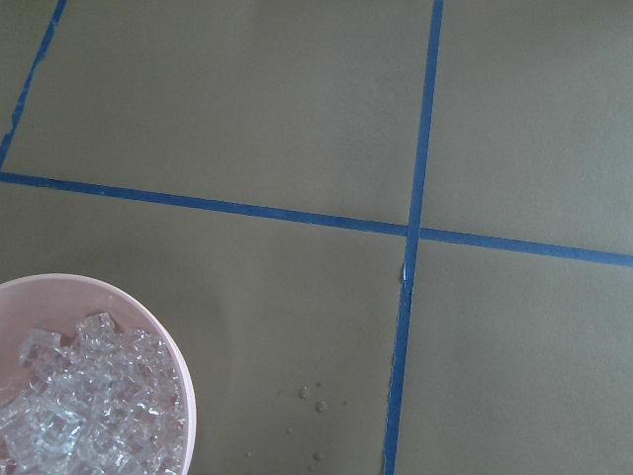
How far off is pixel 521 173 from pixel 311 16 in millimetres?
265

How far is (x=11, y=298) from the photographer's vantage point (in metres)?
0.320

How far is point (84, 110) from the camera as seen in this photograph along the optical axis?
45.6 cm

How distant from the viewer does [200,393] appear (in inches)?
14.70

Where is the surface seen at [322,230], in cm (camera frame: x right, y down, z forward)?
(0.5, -0.5, 40.9)

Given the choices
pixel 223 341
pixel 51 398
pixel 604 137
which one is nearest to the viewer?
pixel 51 398

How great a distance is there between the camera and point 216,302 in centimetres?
39.5

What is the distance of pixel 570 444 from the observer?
35.1cm

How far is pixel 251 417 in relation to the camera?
0.367 m

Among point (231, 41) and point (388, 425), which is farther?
point (231, 41)

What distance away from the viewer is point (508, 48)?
45.2 cm

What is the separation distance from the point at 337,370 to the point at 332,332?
3.1 centimetres

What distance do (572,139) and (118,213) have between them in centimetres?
42.5

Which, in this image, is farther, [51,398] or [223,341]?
[223,341]

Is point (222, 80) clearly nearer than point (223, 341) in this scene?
No

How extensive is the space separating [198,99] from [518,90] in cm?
31.2

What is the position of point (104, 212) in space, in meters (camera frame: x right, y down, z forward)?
(-0.198, -0.022, 0.424)

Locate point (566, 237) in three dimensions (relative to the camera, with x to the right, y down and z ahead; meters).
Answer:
(0.215, 0.002, 0.396)

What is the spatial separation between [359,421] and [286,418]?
0.191 ft

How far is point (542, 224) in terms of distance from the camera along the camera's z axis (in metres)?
0.401

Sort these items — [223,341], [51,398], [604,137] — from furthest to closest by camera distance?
[604,137] → [223,341] → [51,398]

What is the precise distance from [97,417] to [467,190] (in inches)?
13.79

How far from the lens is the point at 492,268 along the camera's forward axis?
1.286 ft
